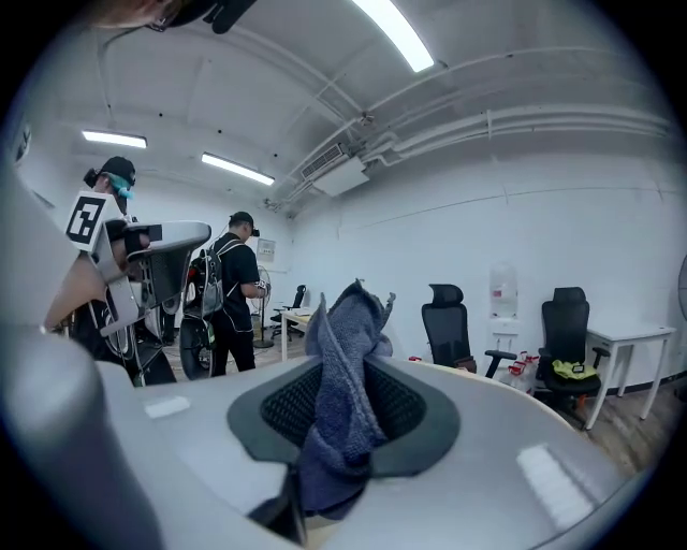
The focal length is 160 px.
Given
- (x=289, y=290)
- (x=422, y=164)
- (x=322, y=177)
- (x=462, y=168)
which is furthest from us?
(x=289, y=290)

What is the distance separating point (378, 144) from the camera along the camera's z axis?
1773mm

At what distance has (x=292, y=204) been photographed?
379.9 cm

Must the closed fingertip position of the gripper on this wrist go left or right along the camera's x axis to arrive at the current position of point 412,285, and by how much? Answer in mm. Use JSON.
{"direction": "right", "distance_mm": 886}

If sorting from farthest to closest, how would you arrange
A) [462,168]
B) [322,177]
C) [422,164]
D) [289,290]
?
[289,290] → [322,177] → [422,164] → [462,168]

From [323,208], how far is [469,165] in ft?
9.12

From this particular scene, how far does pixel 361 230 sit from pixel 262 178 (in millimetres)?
1866

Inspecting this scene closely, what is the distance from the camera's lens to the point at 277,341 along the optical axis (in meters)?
3.03

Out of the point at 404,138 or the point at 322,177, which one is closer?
the point at 404,138

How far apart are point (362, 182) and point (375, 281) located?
1632 millimetres

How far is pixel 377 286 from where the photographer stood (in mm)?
2352

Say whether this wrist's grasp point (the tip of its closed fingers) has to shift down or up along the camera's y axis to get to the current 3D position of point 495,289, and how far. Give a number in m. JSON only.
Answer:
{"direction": "down", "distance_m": 0.082}

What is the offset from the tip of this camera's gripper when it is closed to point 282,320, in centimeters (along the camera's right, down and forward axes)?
(-83.4, 57.3, 200.3)

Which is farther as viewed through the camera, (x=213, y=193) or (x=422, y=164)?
(x=213, y=193)

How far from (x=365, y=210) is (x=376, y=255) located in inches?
32.96

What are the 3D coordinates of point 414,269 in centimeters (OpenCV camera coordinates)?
(90.9, -7.8, 198.0)

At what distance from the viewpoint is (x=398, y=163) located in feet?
7.23

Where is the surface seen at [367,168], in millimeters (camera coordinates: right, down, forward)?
(373, -1692, 2277)

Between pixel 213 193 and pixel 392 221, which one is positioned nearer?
pixel 392 221

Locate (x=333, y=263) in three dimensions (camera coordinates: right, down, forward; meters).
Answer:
(-0.202, -0.216, 3.046)

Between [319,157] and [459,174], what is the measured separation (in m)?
1.94

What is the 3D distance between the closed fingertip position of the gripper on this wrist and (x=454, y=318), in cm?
130.5

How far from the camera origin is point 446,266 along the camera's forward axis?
5.599 ft

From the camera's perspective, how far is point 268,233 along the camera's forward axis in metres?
3.79

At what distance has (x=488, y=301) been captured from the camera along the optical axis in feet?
4.37

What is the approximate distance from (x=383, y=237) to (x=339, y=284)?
112.0 cm

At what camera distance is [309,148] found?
2365 mm
